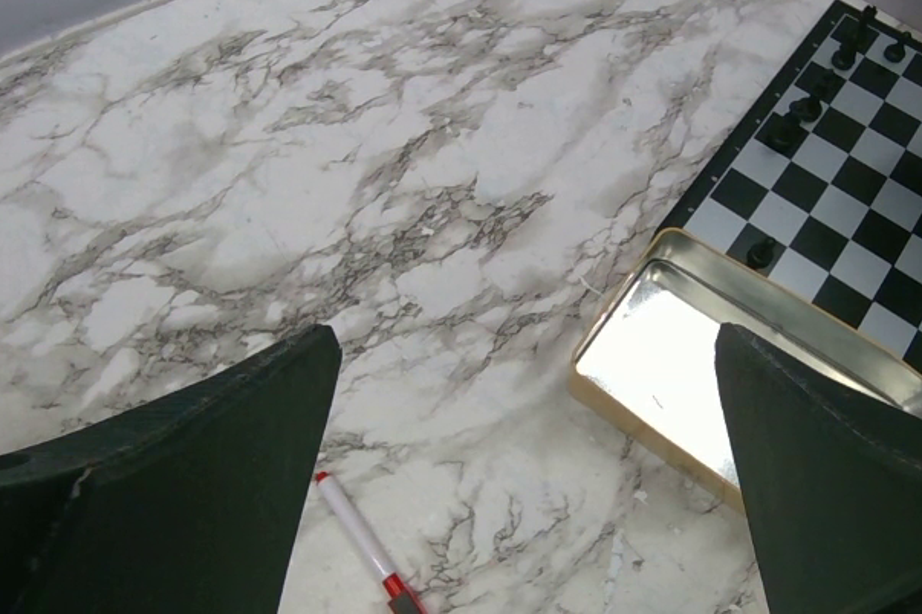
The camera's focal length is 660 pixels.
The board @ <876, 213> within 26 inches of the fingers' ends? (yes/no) Yes
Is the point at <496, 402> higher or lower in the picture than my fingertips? Lower
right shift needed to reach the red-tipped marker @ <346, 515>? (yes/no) No
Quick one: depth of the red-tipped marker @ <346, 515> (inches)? 14.8
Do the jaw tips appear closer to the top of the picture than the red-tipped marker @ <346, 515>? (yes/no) Yes
